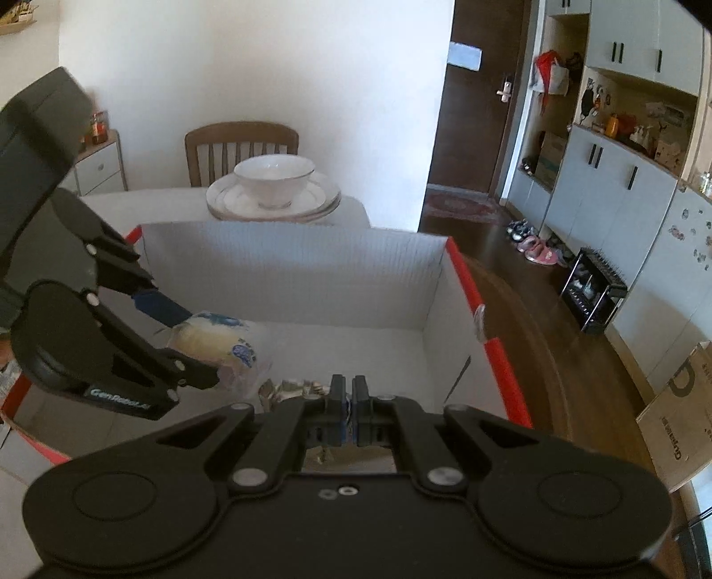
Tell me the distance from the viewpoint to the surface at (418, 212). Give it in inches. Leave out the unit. 52.1
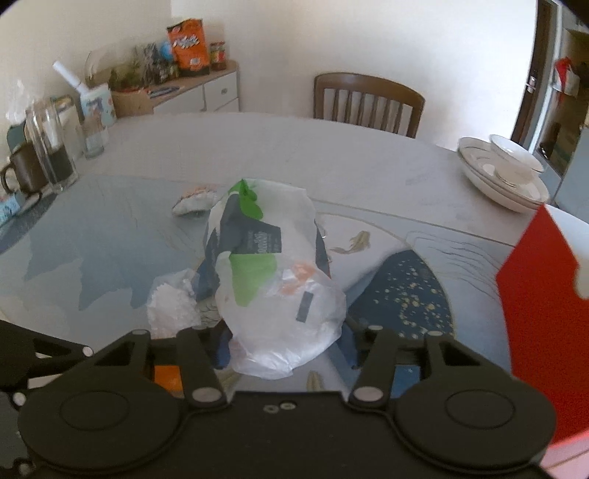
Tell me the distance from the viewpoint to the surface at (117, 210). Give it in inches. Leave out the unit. 12.8
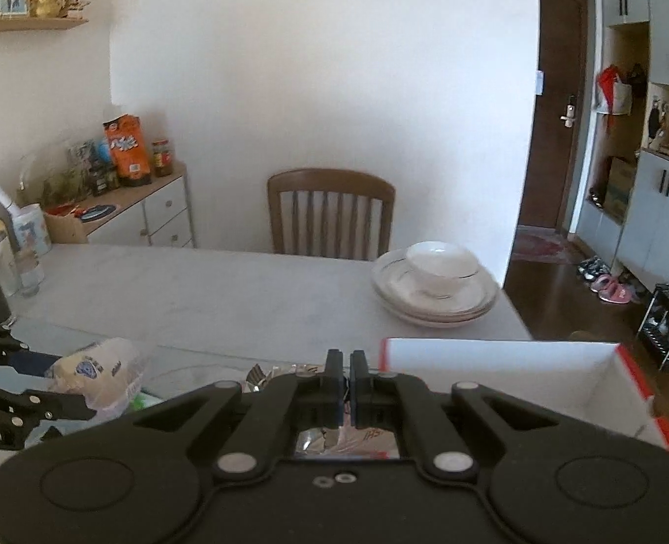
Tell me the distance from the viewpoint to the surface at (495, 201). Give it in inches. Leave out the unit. 49.4
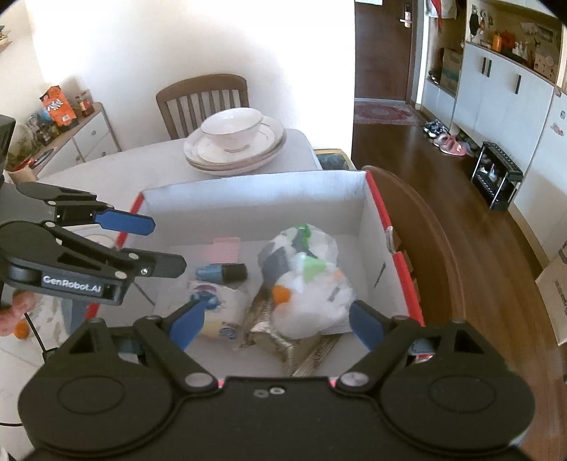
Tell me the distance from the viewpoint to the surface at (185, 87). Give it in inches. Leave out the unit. 39.3
